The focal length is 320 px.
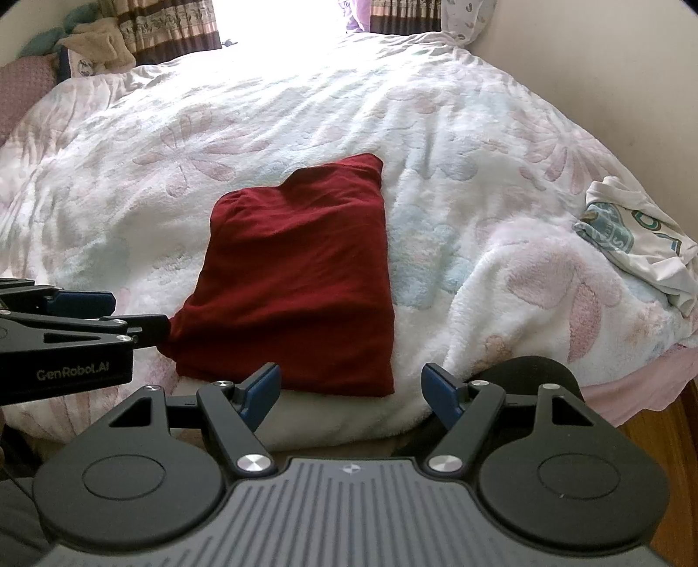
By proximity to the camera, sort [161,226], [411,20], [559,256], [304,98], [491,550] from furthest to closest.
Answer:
[411,20]
[304,98]
[161,226]
[559,256]
[491,550]

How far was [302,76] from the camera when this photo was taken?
779 millimetres

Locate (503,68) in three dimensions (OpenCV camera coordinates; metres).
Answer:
(0.852, -1.254, 1.364)

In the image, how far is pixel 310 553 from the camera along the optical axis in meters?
0.037

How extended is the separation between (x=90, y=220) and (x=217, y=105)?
1.386 feet

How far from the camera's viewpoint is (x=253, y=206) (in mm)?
406

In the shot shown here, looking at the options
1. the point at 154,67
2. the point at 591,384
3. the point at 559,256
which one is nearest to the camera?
the point at 591,384

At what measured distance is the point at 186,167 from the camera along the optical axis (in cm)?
51.7

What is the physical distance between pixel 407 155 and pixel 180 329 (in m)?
0.408

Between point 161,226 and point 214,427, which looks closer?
point 214,427

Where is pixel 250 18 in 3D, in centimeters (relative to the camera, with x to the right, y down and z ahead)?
(-70.2, -194.8, 164.3)

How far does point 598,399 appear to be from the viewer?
267mm

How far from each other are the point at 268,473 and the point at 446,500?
0.034 metres

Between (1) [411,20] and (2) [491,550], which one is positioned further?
(1) [411,20]

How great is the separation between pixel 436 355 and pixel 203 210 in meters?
0.376

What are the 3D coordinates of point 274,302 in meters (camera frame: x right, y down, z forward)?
(-0.073, 0.008, 0.317)

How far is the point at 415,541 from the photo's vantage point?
0.129 feet

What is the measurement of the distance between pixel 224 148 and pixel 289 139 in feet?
0.413

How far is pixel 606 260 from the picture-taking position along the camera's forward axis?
13.22 inches

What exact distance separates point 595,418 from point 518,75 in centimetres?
187.9

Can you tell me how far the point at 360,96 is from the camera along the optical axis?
665mm

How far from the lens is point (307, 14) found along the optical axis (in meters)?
1.821

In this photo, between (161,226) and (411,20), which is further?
(411,20)
